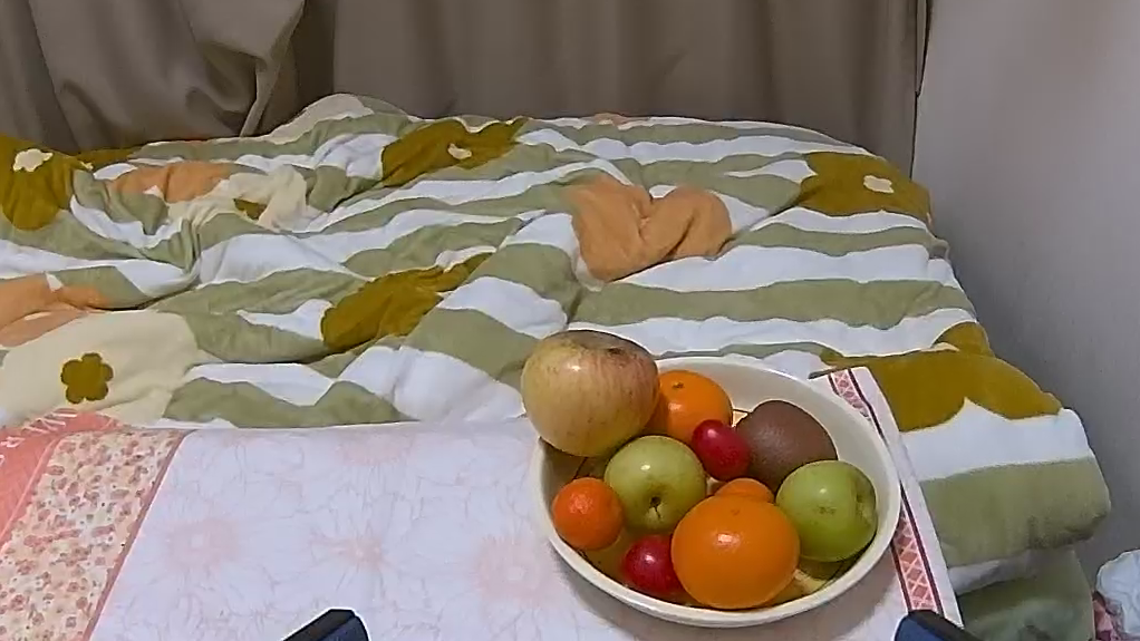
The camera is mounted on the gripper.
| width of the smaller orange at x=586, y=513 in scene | 1.3 inches |
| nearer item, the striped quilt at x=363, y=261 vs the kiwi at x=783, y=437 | The kiwi |
